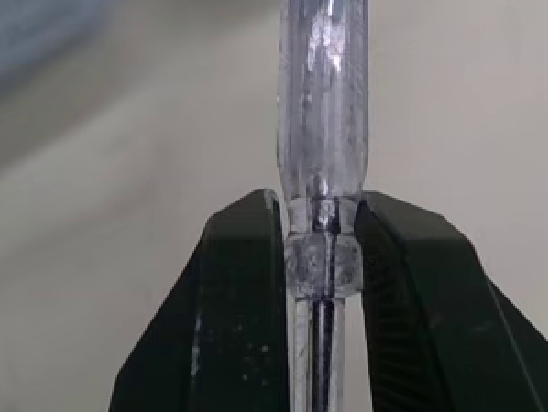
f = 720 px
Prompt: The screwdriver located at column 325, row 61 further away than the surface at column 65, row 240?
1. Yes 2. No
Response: 2

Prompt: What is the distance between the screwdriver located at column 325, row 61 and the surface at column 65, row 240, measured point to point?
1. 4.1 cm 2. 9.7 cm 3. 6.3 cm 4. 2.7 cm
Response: 3

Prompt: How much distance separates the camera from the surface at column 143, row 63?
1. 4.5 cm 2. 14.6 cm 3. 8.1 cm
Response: 2

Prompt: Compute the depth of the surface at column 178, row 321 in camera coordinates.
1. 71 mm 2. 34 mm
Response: 1

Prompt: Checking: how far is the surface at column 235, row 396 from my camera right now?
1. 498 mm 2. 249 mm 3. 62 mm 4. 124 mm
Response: 3

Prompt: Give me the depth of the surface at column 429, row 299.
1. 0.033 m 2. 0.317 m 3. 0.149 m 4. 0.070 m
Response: 4

